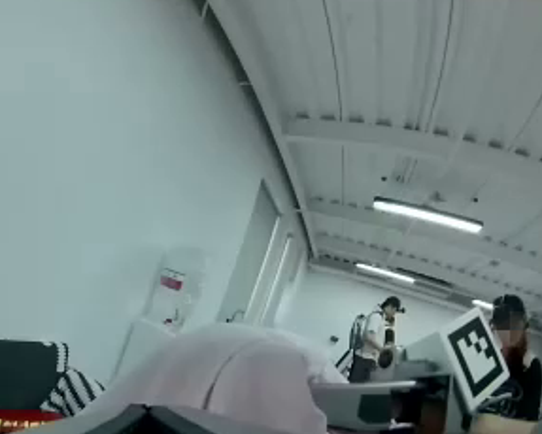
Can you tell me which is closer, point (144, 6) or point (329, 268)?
point (144, 6)

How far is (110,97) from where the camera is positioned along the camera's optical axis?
1149 mm

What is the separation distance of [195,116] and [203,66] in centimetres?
36.3

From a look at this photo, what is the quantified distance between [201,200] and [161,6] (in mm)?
1279

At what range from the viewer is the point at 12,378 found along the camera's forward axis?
0.645m

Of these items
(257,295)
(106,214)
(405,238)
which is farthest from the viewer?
(405,238)

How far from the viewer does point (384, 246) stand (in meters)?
5.695

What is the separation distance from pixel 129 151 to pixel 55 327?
3.095 ft

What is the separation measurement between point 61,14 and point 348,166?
130.78 inches

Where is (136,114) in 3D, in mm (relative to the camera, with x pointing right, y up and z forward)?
(-637, 554, 1334)

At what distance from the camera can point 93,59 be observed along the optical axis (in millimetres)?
1031

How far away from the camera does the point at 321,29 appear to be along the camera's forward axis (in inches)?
78.21

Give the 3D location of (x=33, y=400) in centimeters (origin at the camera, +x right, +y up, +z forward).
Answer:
(-89.8, -74.6, 70.6)

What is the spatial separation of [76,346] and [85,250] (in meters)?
0.507

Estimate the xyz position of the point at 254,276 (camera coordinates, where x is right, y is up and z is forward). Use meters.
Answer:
(-0.195, -0.757, 3.702)

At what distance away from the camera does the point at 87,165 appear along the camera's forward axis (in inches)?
41.98

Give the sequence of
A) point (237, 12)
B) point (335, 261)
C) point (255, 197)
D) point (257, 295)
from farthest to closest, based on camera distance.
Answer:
point (335, 261)
point (257, 295)
point (255, 197)
point (237, 12)

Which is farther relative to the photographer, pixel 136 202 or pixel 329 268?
pixel 329 268

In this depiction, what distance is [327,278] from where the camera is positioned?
614.9 cm

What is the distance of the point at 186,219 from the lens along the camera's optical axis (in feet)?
6.190

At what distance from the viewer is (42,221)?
2.831ft

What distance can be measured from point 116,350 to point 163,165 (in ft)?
3.760

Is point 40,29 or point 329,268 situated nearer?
point 40,29
